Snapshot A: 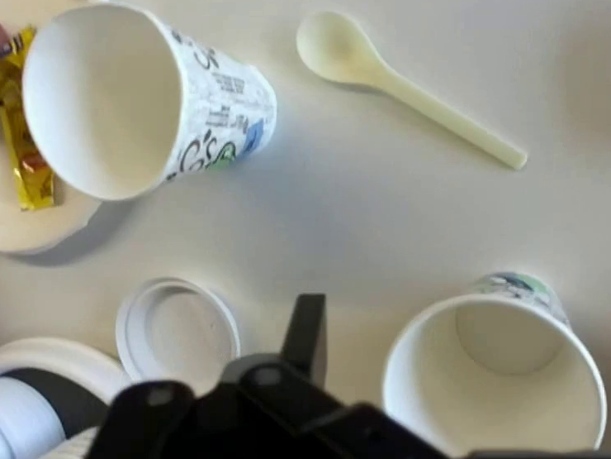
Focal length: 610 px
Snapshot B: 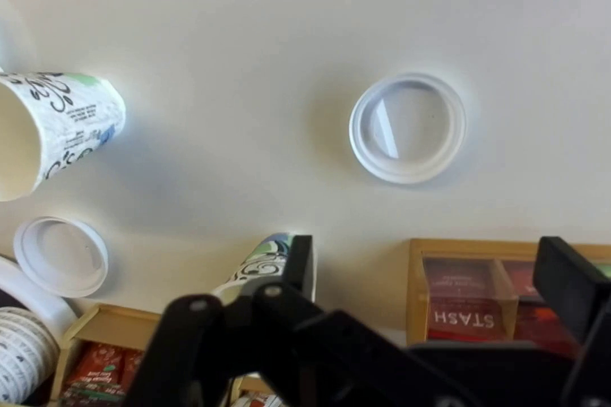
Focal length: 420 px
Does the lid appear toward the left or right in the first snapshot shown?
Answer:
Left
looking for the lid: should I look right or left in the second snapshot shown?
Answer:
Right
